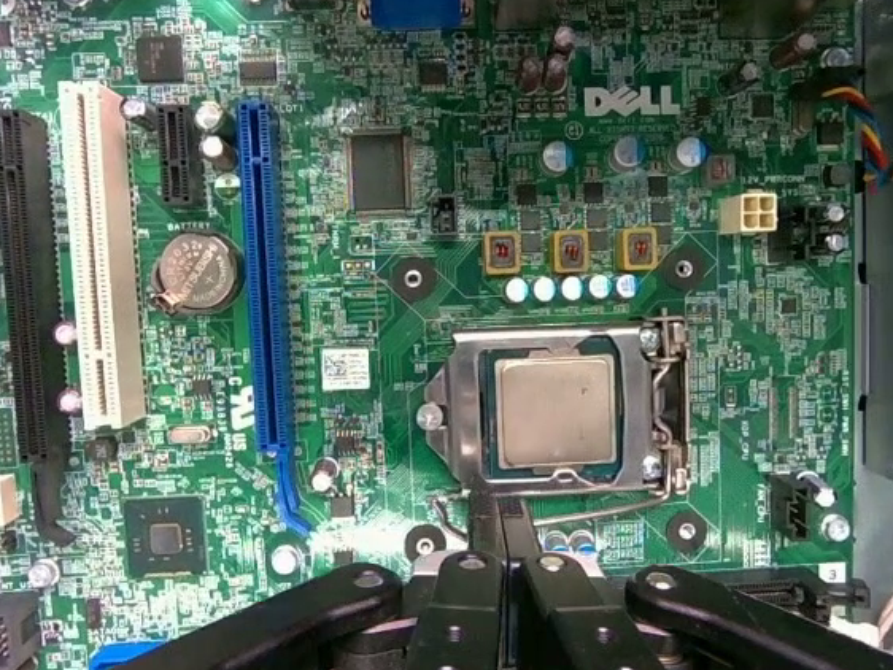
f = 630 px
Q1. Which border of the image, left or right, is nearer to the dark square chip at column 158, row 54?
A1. Left

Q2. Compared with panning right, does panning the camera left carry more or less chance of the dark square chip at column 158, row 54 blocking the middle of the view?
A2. More

